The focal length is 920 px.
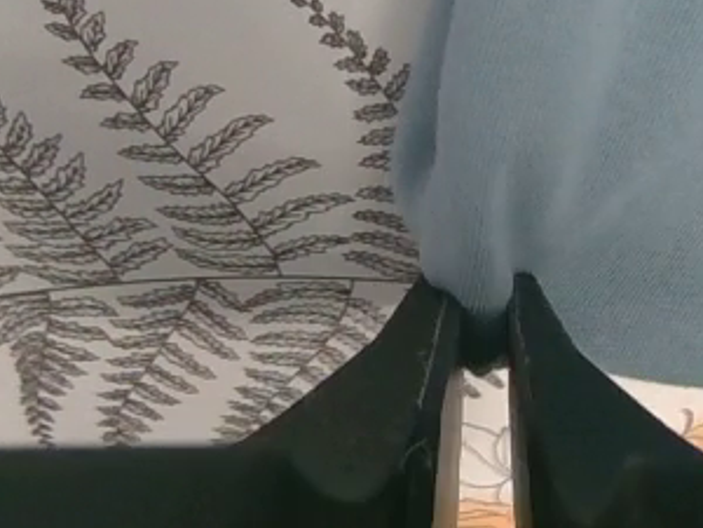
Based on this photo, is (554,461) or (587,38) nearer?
(554,461)

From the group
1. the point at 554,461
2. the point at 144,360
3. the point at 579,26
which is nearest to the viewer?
the point at 554,461

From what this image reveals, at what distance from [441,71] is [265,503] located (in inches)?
3.60

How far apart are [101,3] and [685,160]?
8.3 cm

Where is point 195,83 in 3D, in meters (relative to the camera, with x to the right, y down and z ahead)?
(-0.021, -0.025, 0.130)

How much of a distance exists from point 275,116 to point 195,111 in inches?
0.43

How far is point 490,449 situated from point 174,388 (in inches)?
2.32

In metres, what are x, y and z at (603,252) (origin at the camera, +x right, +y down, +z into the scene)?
(0.039, -0.002, 0.139)

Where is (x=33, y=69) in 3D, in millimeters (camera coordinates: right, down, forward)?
(-42, -26, 129)

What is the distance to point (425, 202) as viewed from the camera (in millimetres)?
135

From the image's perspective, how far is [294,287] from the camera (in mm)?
152

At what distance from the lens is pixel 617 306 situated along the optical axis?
5.72 inches

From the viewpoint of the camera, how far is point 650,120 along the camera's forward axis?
0.126 m

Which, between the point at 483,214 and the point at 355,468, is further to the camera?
the point at 483,214

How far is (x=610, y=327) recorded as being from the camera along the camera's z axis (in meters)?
0.148

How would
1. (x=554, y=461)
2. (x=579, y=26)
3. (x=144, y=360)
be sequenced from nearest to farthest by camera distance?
(x=554, y=461)
(x=579, y=26)
(x=144, y=360)

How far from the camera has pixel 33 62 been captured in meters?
0.128

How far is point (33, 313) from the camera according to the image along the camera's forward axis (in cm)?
15.4

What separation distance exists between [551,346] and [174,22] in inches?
2.57

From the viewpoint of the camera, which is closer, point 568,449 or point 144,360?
point 568,449

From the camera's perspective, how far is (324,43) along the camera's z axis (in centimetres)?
12.6

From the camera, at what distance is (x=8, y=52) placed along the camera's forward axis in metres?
0.128
